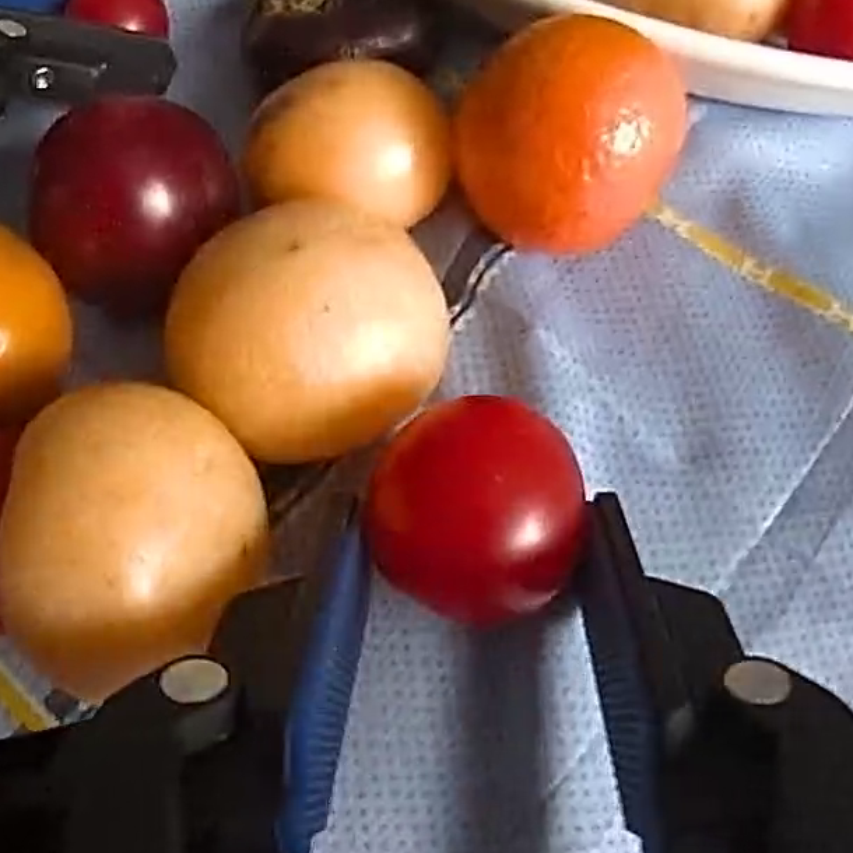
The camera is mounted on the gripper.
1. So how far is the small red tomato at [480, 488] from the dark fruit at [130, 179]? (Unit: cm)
approx. 8.1 centimetres
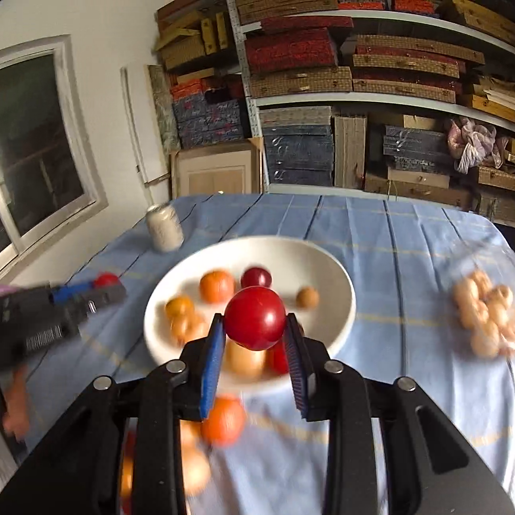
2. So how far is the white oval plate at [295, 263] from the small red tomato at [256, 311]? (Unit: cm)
approx. 25.8 centimetres
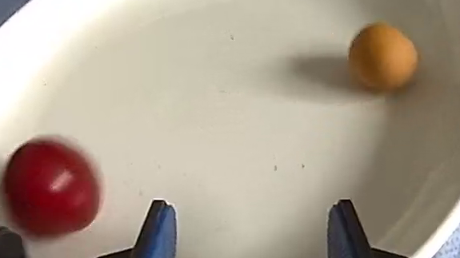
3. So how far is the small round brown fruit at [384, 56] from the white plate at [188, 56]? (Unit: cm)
approx. 10.5 centimetres
